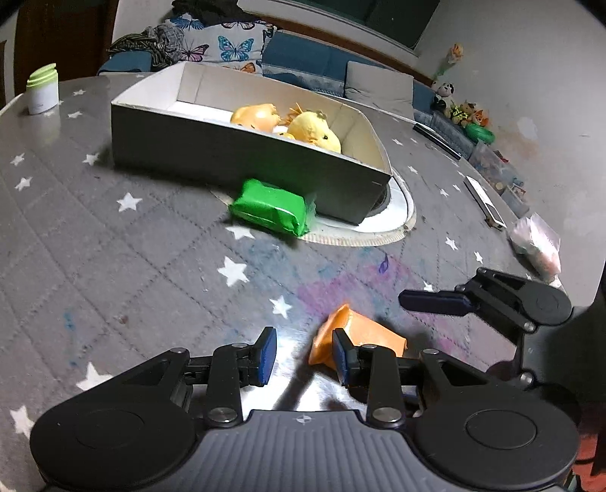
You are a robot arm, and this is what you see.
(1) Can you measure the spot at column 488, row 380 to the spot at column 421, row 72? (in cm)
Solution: 312.3 cm
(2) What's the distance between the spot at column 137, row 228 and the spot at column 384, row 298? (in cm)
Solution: 22.0 cm
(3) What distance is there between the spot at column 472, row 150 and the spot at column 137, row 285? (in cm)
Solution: 234.7 cm
